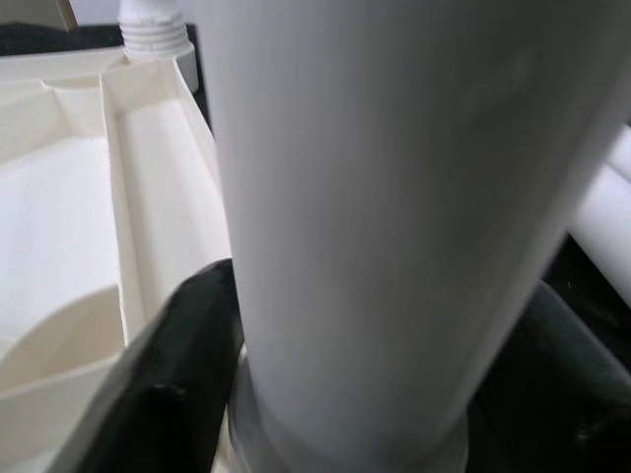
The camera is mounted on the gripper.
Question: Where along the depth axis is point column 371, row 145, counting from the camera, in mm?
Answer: 41 millimetres

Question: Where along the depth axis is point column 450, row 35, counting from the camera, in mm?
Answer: 36 millimetres

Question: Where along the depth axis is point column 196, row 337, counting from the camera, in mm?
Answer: 62 millimetres

